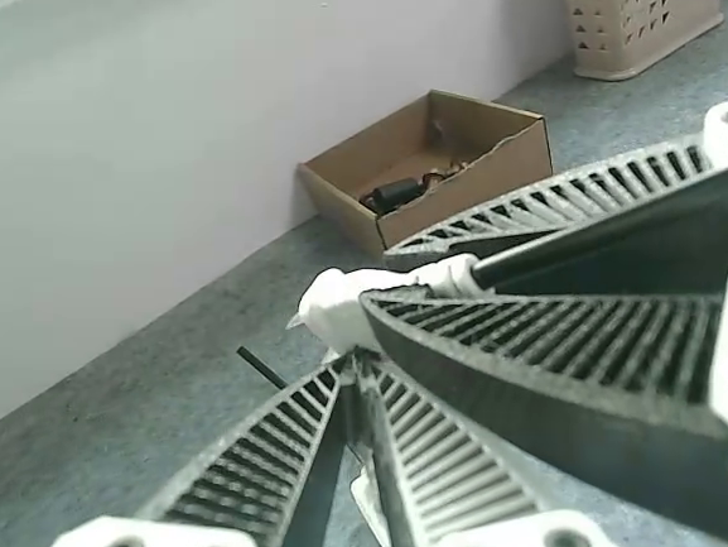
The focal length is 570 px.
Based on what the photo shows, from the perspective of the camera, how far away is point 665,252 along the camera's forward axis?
0.310ft

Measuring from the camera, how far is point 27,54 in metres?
0.37

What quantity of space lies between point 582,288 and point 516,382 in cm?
4.0

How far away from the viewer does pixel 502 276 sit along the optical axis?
4.16 inches

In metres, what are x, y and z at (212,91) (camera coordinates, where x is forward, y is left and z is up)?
(0.438, 0.115, 0.138)

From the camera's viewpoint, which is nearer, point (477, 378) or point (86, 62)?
point (477, 378)

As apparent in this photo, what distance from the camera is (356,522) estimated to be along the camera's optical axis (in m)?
0.26

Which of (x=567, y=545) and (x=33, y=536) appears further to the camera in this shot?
(x=33, y=536)

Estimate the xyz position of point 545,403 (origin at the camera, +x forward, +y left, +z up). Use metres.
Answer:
(0.069, -0.022, -0.016)

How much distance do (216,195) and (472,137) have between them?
0.22 m

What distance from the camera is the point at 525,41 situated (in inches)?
22.74

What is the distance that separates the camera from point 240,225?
489 mm

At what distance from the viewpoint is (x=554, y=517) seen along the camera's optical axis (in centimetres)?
7.2

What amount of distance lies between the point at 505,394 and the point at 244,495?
4.1 cm

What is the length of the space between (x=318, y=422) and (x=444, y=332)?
0.03 metres

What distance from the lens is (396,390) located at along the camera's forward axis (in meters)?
0.10

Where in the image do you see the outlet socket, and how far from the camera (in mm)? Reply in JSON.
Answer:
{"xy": [338, 310], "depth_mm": 113}
